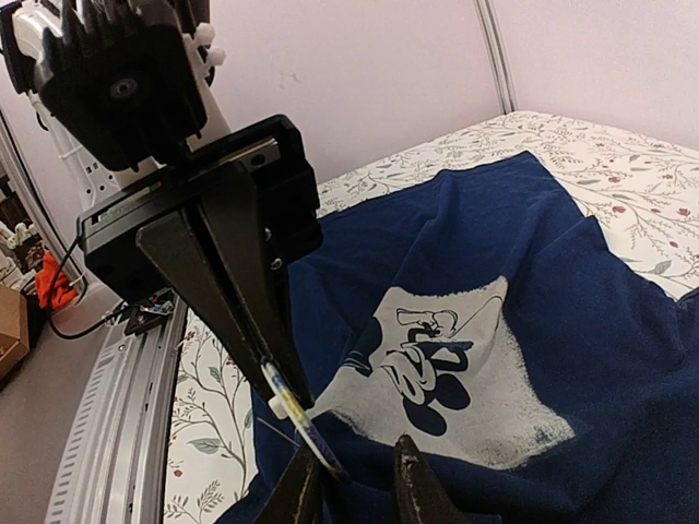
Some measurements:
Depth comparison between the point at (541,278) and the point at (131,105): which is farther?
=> The point at (541,278).
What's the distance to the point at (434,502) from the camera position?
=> 2.4 in.
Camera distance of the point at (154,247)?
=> 4.5 in.
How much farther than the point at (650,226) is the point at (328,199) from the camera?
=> 12.5 in.
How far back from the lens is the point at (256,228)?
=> 4.7 in.
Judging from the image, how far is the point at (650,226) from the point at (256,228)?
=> 13.9 in.
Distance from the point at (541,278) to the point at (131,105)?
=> 11.4 in.
